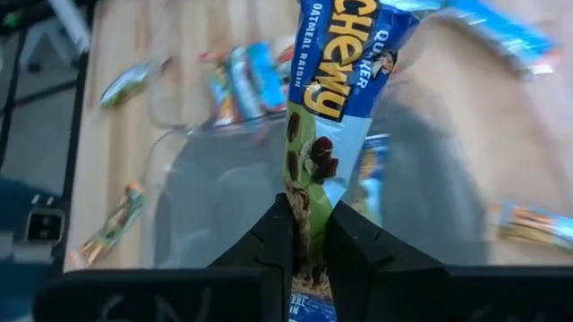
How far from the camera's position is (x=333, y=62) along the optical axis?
3.03 inches

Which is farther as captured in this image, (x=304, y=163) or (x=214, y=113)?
(x=214, y=113)

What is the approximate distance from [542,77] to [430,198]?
16.7cm

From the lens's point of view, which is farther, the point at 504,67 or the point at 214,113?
the point at 214,113

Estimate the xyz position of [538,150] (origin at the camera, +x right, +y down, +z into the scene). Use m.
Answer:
(0.242, -0.007, 0.275)

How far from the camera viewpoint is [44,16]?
57.7 centimetres

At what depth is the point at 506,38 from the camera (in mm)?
295

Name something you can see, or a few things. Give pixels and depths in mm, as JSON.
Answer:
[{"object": "wrapper", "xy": [306, 196], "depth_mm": 84}, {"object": "blue-and-green granola bar", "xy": [339, 85], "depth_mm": 77}]

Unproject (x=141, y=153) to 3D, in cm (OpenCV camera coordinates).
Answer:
(-20.4, -0.6, 41.4)

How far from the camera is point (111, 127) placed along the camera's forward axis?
445mm

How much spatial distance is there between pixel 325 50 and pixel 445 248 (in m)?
0.267

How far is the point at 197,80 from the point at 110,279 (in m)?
0.421

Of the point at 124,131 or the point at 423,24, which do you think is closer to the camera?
the point at 423,24

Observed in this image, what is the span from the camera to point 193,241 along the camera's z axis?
1.152 feet

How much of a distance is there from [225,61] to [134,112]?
0.168 meters

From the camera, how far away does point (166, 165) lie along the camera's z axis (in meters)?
0.396

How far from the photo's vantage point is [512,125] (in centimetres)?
28.8

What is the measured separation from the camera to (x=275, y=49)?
388mm
